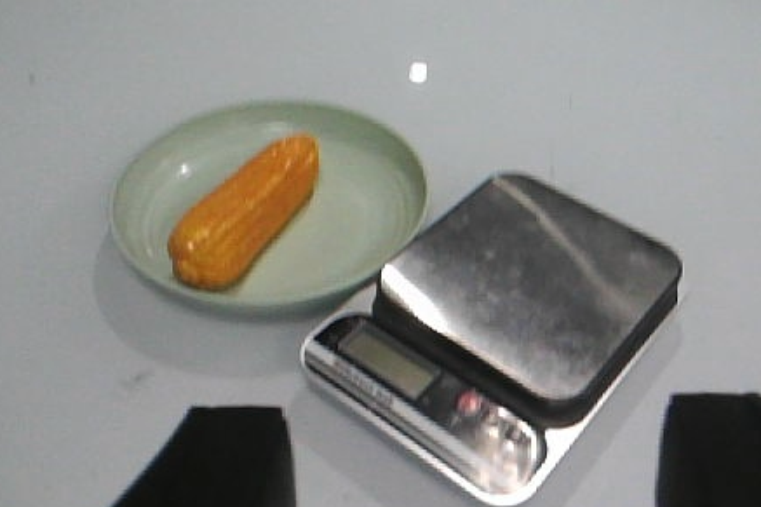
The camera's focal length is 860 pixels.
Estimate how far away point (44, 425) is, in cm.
43.8
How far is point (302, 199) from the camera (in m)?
0.553
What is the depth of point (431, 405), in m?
0.430
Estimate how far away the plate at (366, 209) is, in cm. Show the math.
Actual size ≈ 19.2 cm
Opposite edges: (110, 207), (425, 207)
Size in pixels = 425 − 110 = 315 px
Distance = focal length × actual size ÷ size in pixels = 860 × 19.2 ÷ 315 = 52.4 cm
